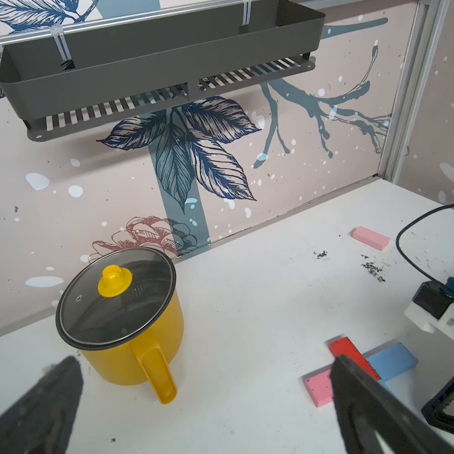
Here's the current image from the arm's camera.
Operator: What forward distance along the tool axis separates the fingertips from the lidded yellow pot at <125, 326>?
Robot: around 168 millimetres
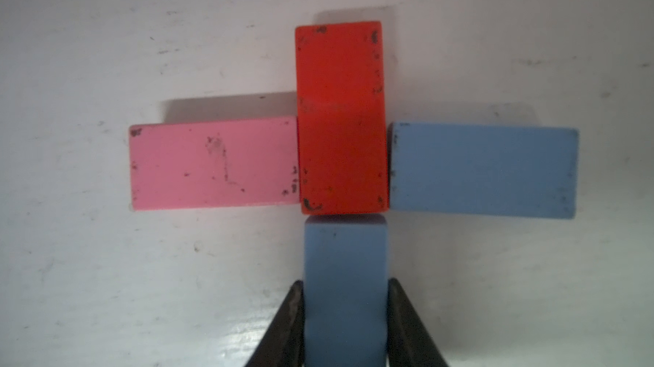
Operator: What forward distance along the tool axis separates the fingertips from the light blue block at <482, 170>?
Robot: around 8 millimetres
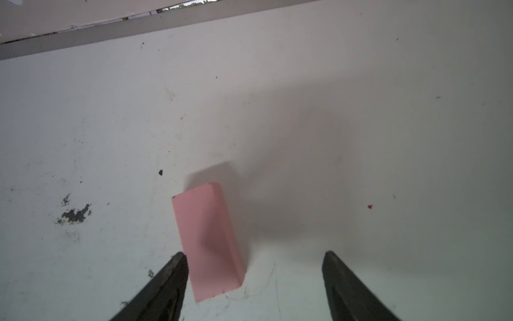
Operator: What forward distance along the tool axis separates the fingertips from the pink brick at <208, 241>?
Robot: around 14 millimetres
